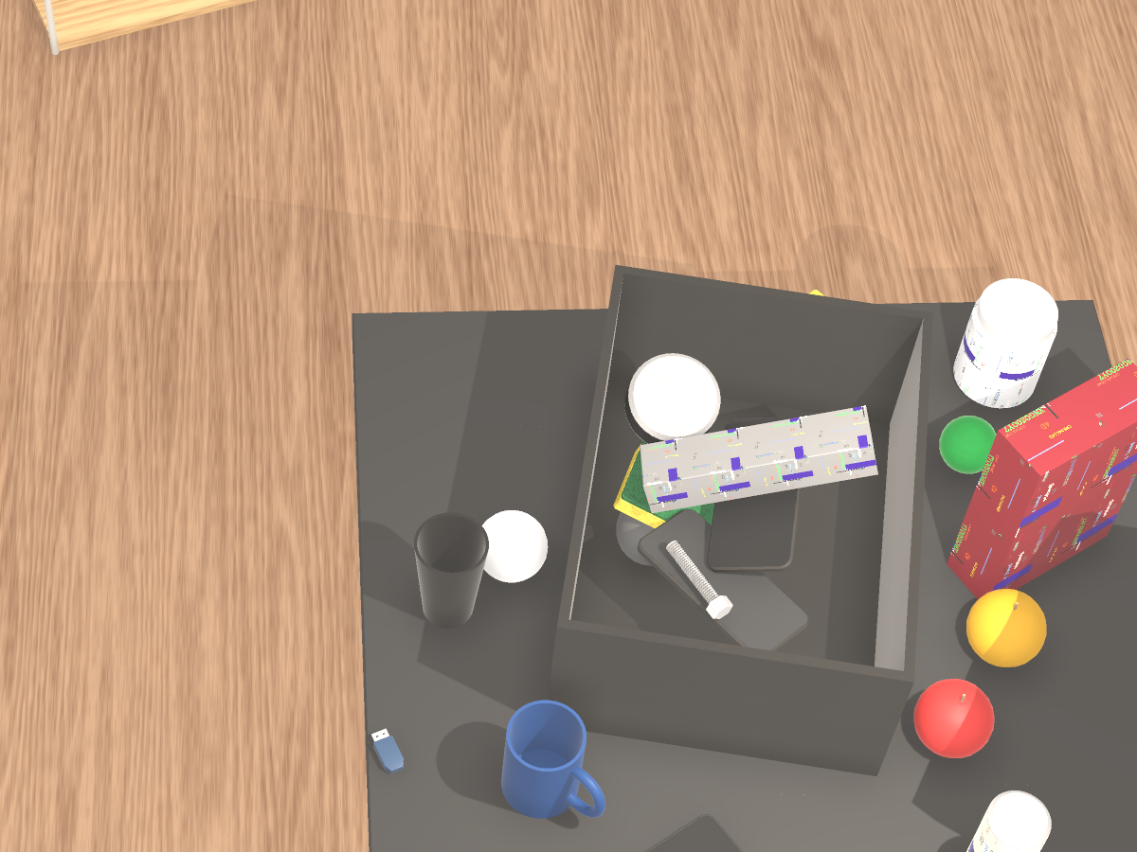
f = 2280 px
**To pick up the can @ (672,399), how wide is it across, in feet?**
Approx. 0.3 ft

**I'd like to know the width of the ball @ (514,546). I need it in feet.**
Approx. 0.2 ft

